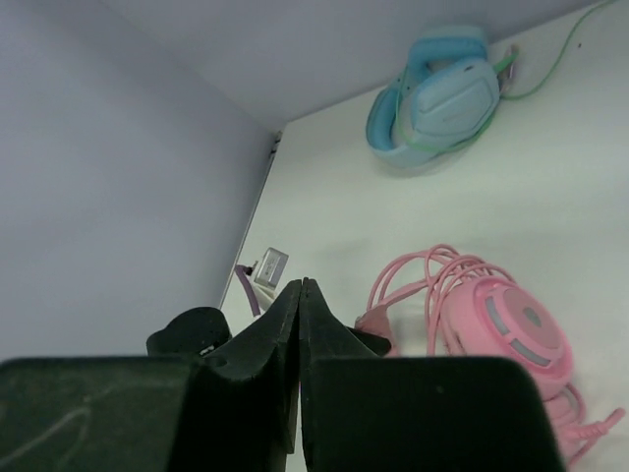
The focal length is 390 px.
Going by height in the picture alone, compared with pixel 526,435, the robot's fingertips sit higher.
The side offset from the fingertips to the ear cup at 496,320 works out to 131mm right.
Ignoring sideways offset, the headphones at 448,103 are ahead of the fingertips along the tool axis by 347mm.
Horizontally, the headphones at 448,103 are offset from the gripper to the right.
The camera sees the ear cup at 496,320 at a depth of 269mm.
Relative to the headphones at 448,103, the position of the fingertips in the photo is lower.
